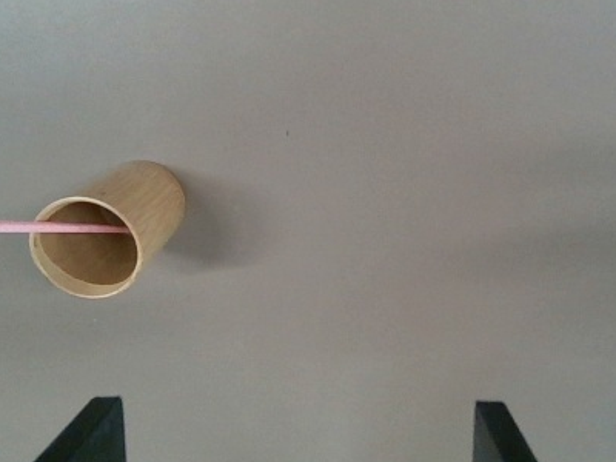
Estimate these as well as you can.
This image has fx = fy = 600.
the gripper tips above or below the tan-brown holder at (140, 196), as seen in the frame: Below.
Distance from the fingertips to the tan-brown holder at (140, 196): 0.349 m.
